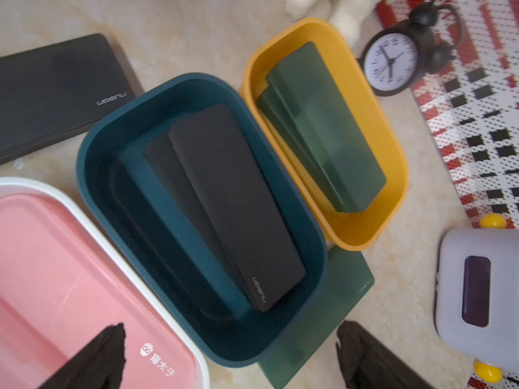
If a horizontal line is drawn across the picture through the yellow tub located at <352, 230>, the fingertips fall below it.
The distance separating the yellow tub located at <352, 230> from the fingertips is 27.7cm.
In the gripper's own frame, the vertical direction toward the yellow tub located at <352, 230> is down.
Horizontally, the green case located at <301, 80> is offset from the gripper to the right.
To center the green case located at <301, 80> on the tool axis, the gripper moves 8.3cm to the right and 8.8cm up.
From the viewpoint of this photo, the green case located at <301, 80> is 28.2cm away.
